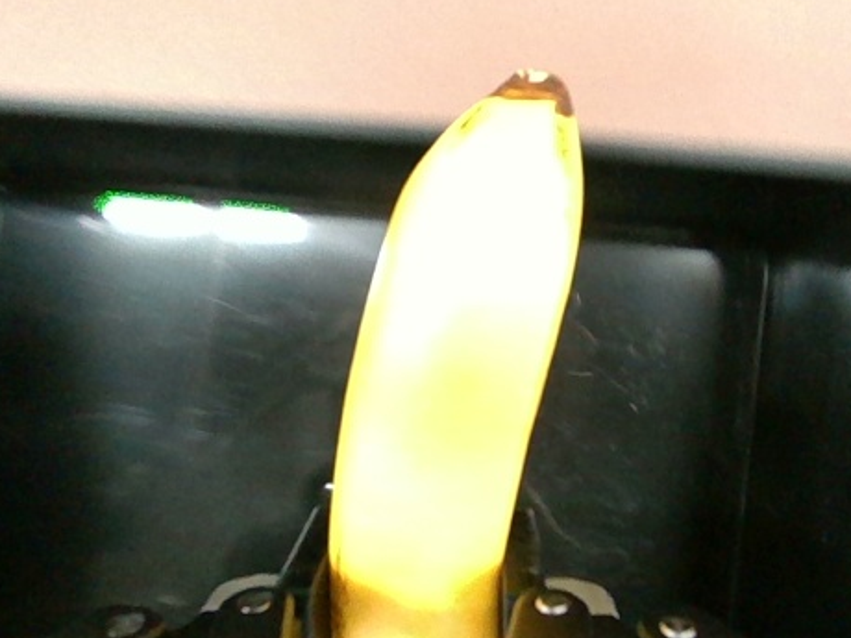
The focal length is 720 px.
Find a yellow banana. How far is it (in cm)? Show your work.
Pixel: (454, 426)
Edges: (346, 387), (533, 422)
Span in pixels = √((533 − 346)² + (422 − 387)²) = 190 px
Actual span ≈ 3.4 cm
Depth = focal length × actual span / span in pixels = 720 × 3.4 / 190 = 12.9 cm
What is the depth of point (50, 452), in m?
0.280
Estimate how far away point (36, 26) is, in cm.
27.8
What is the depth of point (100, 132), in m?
0.197
